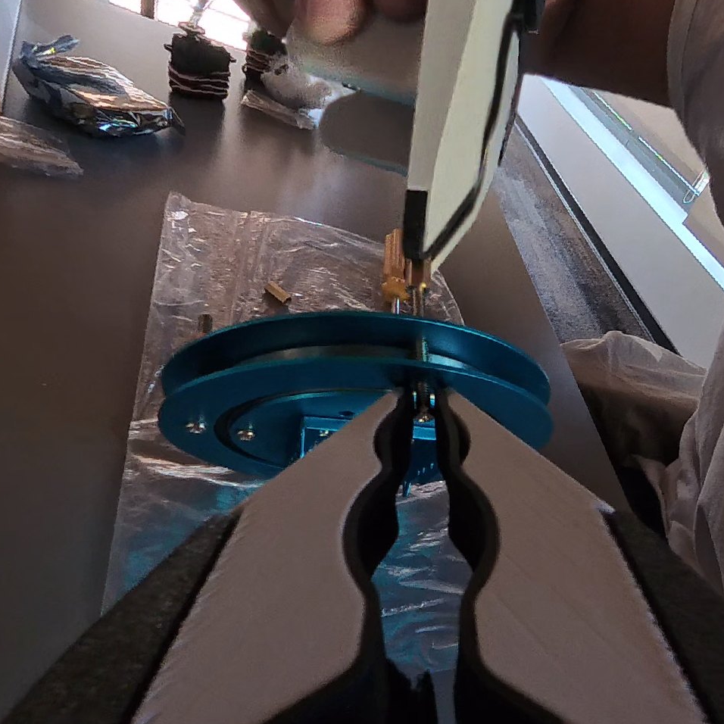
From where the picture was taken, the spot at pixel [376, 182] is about 532 mm away.
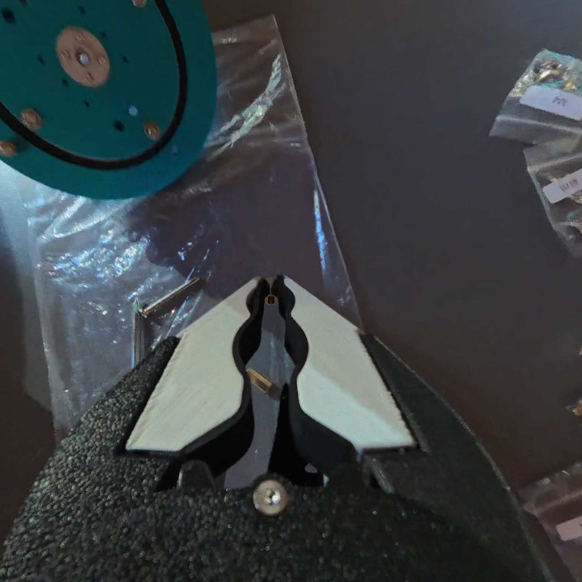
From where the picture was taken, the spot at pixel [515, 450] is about 146 mm away.
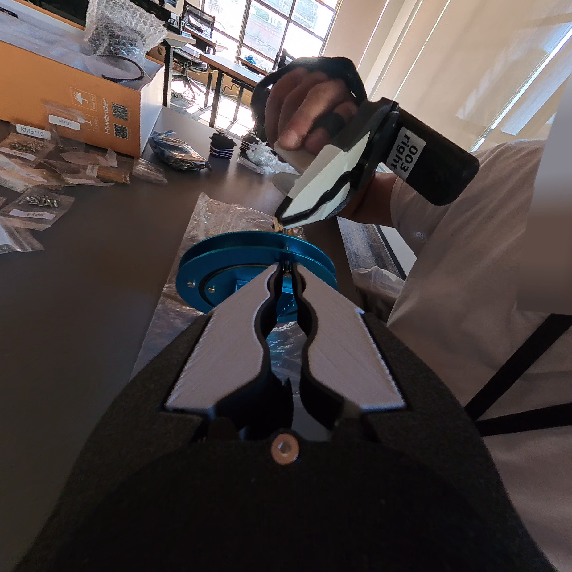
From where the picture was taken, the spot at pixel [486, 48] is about 2232 mm away.
